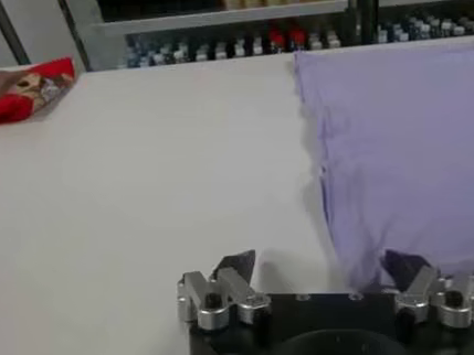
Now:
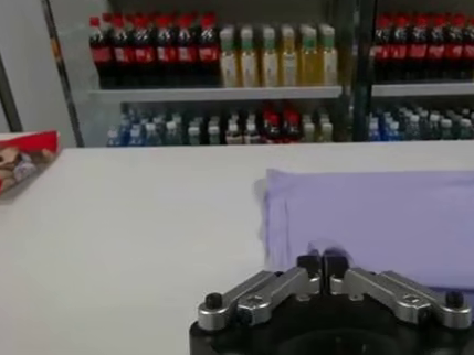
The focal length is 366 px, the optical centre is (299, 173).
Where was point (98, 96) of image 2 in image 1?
[103, 30]
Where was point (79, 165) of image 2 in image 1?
[97, 88]
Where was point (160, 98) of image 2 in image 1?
[164, 27]
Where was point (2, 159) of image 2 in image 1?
[28, 83]
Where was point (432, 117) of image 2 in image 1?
[444, 25]
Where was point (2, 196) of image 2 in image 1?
[36, 115]
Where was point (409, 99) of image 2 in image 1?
[419, 8]
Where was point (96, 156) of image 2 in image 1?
[113, 77]
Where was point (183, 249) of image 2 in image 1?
[201, 144]
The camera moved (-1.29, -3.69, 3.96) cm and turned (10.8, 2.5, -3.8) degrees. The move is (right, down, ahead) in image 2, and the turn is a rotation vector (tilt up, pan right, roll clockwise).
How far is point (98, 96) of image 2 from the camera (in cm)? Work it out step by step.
In image 1: (103, 30)
Lens distortion: small
With the camera's turn undone = (103, 30) rotated by (-10.8, -2.5, 3.8) degrees = (101, 90)
Disparity in y = 90 - 96 = -6 px, too small to triangulate
Depth by eye ≈ 127.5 cm
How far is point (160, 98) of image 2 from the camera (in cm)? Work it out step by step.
In image 1: (164, 27)
Lens distortion: small
With the camera's turn undone = (164, 27) rotated by (-10.8, -2.5, 3.8) degrees = (161, 92)
Disparity in y = 92 - 98 = -6 px, too small to triangulate
Depth by eye ≈ 129.9 cm
